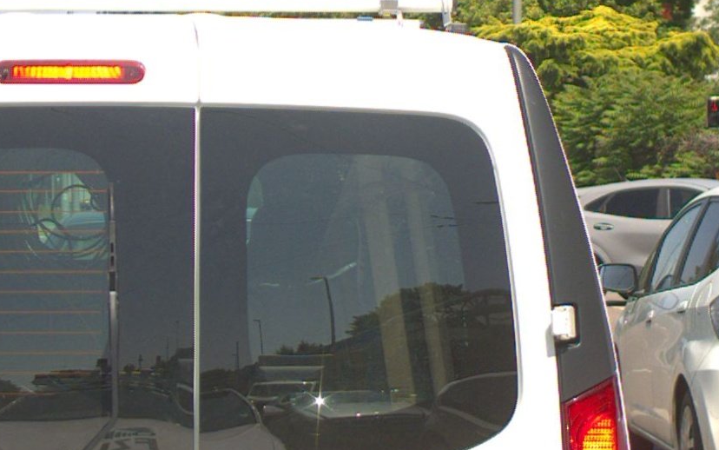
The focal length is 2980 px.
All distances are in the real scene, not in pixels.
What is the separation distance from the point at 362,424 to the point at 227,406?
2.42 feet

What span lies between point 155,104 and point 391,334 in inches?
27.1

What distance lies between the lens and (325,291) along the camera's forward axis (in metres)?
5.22

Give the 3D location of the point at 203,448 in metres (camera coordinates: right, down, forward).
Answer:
(-0.23, 0.33, 4.35)

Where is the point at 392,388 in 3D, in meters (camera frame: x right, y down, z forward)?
(0.05, 0.26, 4.76)

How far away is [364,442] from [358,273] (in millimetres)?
661

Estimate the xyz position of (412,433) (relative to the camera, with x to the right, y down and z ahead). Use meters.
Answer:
(0.08, 0.33, 4.71)

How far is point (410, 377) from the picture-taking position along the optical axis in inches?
185

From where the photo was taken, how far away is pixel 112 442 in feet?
14.3

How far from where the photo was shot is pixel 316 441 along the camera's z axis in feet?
14.4

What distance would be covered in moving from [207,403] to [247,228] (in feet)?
0.87

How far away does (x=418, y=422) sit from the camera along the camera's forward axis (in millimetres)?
4753

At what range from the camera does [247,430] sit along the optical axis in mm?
4409

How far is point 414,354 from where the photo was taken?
4708 millimetres

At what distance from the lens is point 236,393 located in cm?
441

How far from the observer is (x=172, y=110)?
4457 millimetres

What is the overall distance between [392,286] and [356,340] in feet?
2.01

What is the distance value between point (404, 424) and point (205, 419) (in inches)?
28.8
